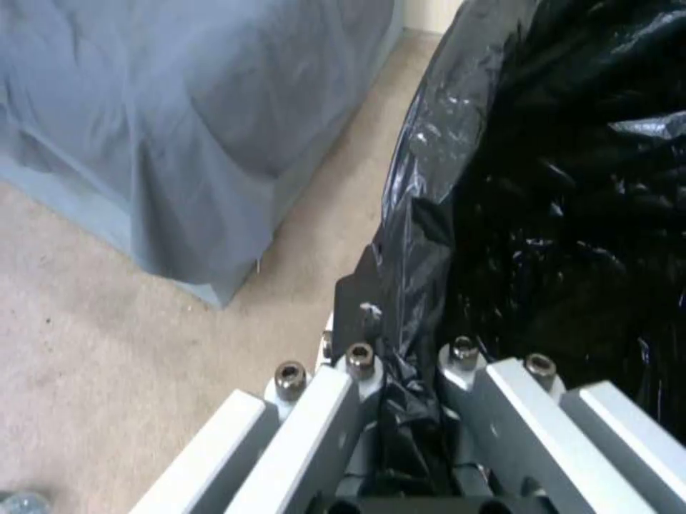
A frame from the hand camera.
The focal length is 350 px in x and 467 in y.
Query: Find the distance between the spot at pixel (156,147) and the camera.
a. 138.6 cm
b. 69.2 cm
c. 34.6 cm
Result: c.
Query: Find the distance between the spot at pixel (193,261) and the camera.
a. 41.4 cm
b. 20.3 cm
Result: a.
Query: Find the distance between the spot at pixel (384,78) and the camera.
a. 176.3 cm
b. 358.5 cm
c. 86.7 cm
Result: c.
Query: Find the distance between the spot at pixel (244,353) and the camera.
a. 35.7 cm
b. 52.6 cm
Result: b.
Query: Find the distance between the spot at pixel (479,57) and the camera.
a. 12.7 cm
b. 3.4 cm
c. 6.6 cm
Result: a.
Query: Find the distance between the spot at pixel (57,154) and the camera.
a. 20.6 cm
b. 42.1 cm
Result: b.
